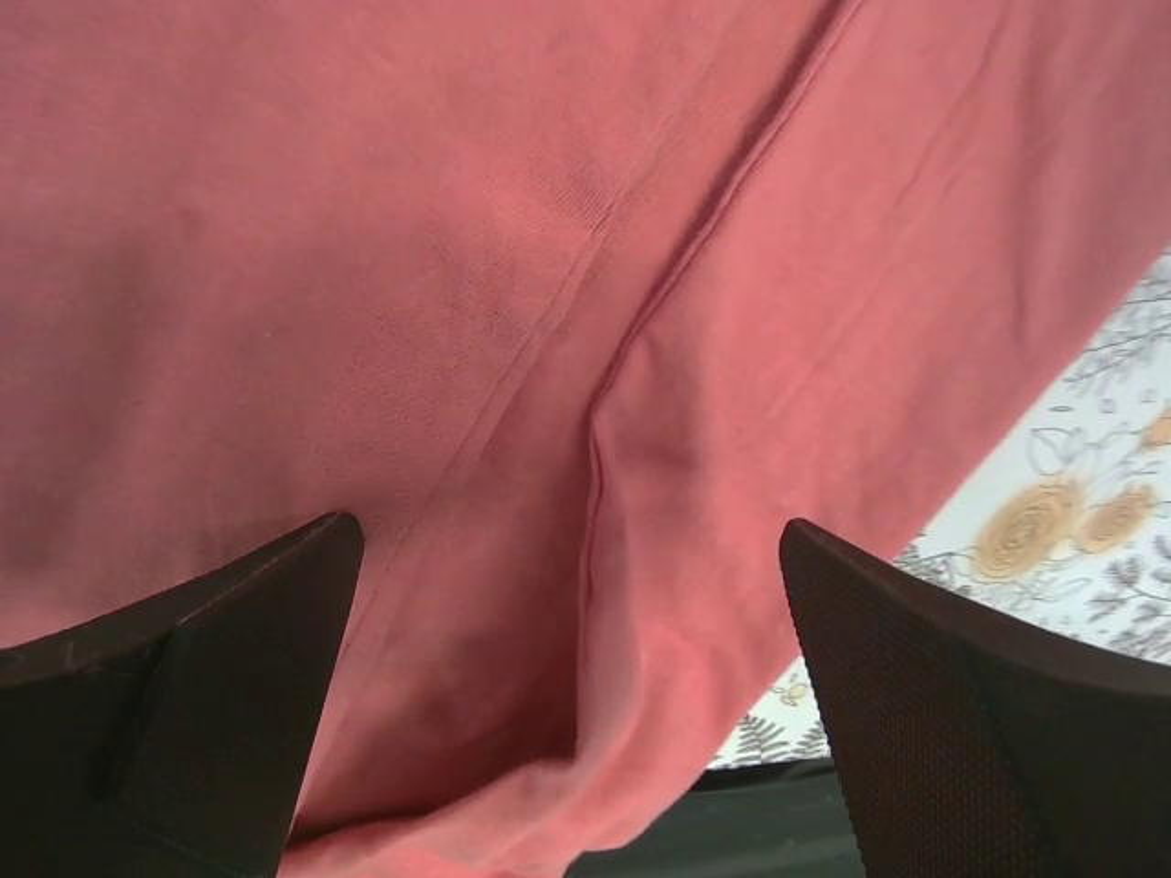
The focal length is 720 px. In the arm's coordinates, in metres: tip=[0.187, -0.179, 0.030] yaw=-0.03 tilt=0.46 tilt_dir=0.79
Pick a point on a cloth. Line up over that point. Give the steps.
Cloth: pixel (579, 293)
Going straight down, the gripper lands at: (540, 486)
Error right in the picture: about 0.009 m
Error up in the picture: about 0.044 m
Picture right, in the arm's axes = (cos(yaw), sin(yaw)) = (cos(-0.03), sin(-0.03)) = (1.000, -0.030)
Picture up, in the arm's axes = (-sin(yaw), cos(yaw)) = (0.030, 1.000)
Move = error right * picture right + error up * picture up = 0.009 * (1.000, -0.030) + 0.044 * (0.030, 1.000) = (0.010, 0.044) m
Target = tip + move = (0.187, -0.179) + (0.010, 0.044) = (0.197, -0.135) m
Distance to move = sqrt(0.010^2 + 0.044^2) = 0.045 m
Lined up before the move (within 0.02 m)? 0.045 >= 0.02, so no
